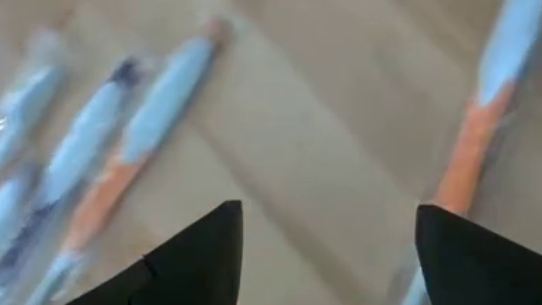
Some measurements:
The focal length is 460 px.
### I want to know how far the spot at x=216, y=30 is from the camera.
Approx. 187 millimetres.

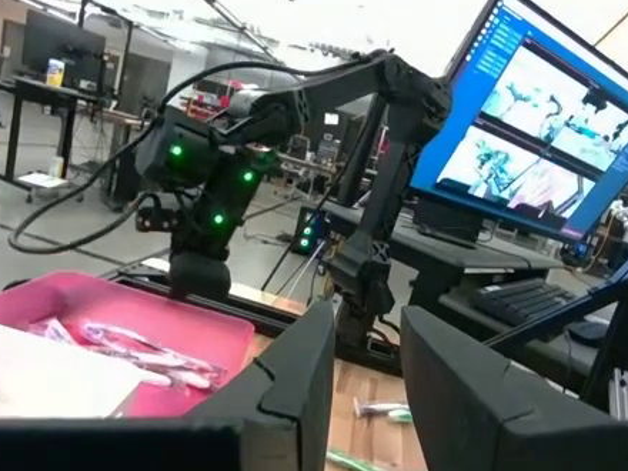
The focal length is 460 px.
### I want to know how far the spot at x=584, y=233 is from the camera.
Approx. 1261 millimetres.

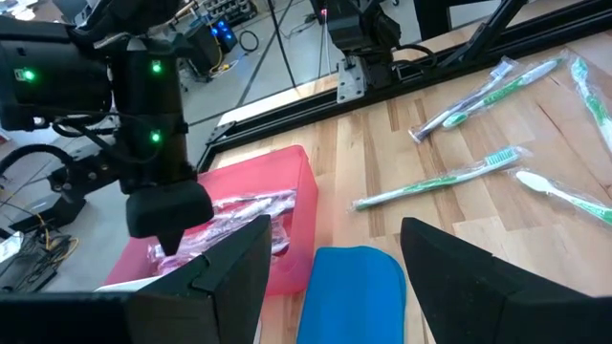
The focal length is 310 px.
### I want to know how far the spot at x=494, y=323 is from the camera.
Approx. 61 millimetres.

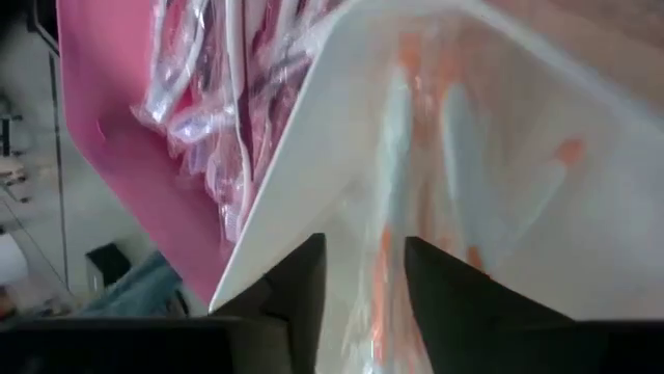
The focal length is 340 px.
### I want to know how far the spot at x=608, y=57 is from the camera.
Approx. 118 millimetres.

